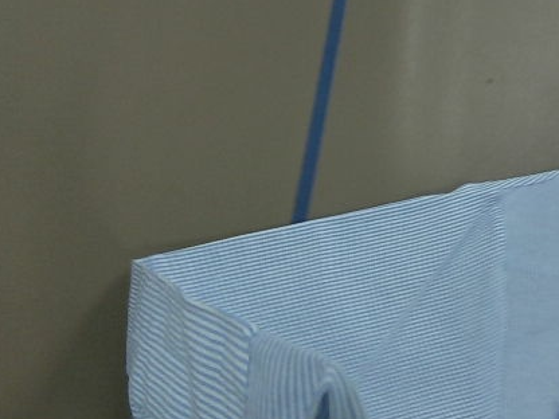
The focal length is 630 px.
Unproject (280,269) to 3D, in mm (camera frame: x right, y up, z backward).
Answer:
(1, -37, -395)

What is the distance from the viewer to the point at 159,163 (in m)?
0.41

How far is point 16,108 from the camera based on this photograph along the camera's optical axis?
16.08 inches

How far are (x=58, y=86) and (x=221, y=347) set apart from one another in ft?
0.83

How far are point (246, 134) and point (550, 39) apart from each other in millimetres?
244

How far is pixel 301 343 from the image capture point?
1.256 ft

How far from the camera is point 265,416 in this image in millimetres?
197

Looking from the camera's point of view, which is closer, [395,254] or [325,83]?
[395,254]

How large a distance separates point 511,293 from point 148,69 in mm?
283

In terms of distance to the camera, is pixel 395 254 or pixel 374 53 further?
pixel 374 53

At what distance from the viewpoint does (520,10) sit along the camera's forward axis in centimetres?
45.9

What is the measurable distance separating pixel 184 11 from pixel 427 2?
7.00 inches

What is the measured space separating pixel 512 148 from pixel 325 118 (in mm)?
135

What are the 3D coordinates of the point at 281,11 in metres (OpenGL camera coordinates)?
(0.001, 0.141, -0.442)

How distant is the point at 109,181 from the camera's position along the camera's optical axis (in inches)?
15.80

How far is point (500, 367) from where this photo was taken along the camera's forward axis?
390 mm

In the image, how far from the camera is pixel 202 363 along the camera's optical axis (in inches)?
9.52

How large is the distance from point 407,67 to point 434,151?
6.5cm

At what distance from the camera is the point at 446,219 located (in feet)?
1.35

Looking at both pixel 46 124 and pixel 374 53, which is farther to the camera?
pixel 374 53

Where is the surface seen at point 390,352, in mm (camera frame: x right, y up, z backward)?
(69, -89, -387)
